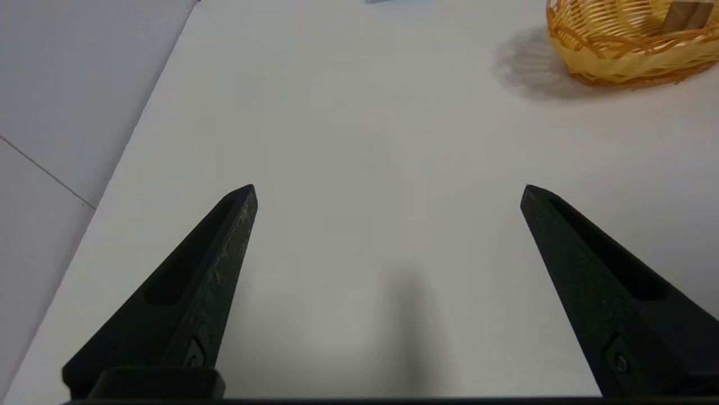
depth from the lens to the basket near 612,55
The basket near 612,55 lies at roughly 24.6 cm from the camera.

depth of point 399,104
Point 399,104 lies at roughly 31.5 cm from the camera.

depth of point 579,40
Point 579,40 lies at roughly 25.1 cm from the camera.

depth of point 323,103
Point 323,103 lies at roughly 33.8 cm from the camera.

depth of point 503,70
Point 503,70 lies at roughly 31.8 cm from the camera.

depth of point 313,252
Point 313,252 lies at roughly 24.4 cm from the camera.

